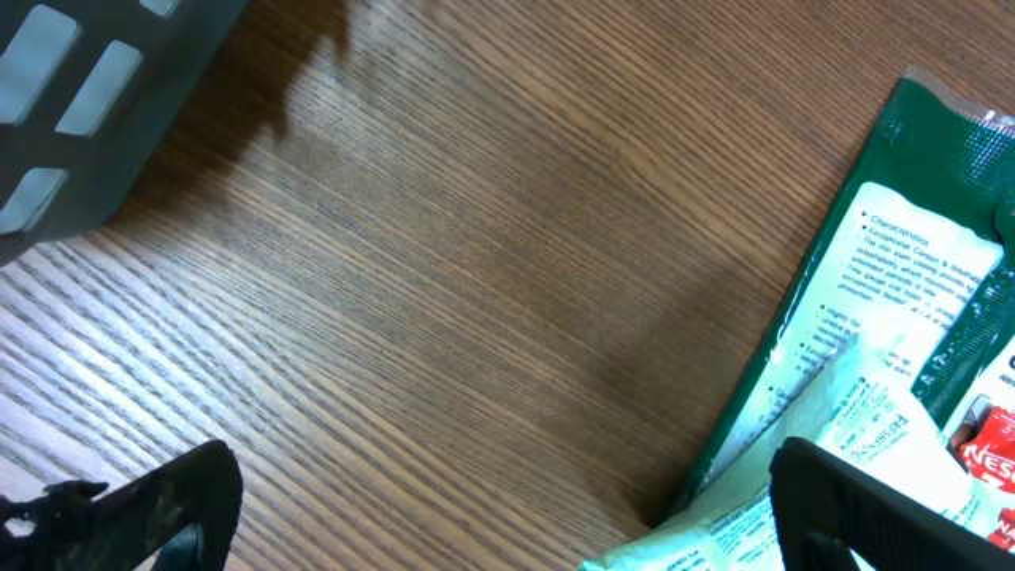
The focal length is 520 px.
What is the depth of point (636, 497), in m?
0.193
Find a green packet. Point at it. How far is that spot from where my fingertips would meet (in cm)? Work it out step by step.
Where the fingertips would meet: pixel (504, 469), depth ~ 9.5 cm
Green packet: pixel (904, 254), depth ~ 17.5 cm
Forward = object depth - fingertip depth = 17.5 - 9.5 = 8.0 cm
Right of the fingertips ~ 13.7 cm
Down from the fingertips ~ -4.5 cm
Total distance = sqrt(forward**2 + right**2 + down**2) = sqrt(8.0**2 + 13.7**2 + (-4.5)**2) = 16.5 cm
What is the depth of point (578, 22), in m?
0.176
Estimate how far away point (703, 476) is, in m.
0.187
